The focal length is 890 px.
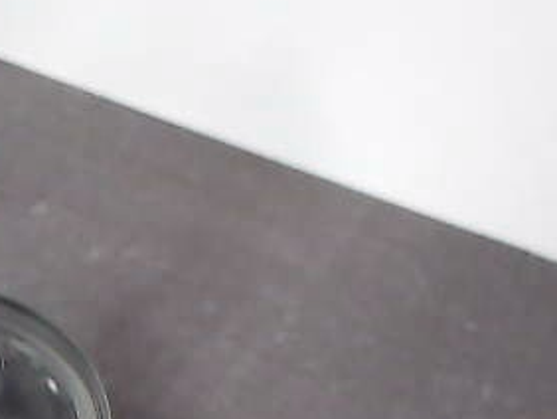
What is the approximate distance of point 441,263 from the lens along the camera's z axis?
0.837 m

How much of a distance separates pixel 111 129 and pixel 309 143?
0.207 meters

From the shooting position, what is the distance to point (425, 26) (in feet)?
2.615

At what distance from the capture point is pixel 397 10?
799mm

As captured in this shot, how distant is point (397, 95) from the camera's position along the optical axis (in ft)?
2.766

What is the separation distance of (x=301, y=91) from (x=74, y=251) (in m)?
0.274

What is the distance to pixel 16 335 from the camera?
51.1cm

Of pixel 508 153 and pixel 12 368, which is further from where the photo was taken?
pixel 508 153

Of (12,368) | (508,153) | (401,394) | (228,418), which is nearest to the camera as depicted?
(12,368)

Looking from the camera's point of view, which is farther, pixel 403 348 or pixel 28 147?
pixel 28 147

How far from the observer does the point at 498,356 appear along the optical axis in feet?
2.472

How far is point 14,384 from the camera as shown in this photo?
519 millimetres

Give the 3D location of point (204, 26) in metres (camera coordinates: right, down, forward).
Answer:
(-0.073, -0.178, 0.885)

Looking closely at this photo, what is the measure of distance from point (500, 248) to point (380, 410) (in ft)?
0.822

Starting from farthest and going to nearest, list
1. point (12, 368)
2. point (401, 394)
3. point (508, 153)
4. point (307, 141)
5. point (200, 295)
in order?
1. point (307, 141)
2. point (508, 153)
3. point (200, 295)
4. point (401, 394)
5. point (12, 368)

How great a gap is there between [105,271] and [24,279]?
7.0cm

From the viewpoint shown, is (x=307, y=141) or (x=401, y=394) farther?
(x=307, y=141)

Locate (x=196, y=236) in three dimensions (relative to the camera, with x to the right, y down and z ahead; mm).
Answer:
(-75, 24, 814)

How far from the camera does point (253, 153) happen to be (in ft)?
3.063

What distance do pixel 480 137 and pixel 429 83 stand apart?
0.220 feet

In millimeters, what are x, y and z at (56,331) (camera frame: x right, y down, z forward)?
(-131, 71, 511)

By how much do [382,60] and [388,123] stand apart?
6.3 cm

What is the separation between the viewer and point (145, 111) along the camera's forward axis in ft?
3.166
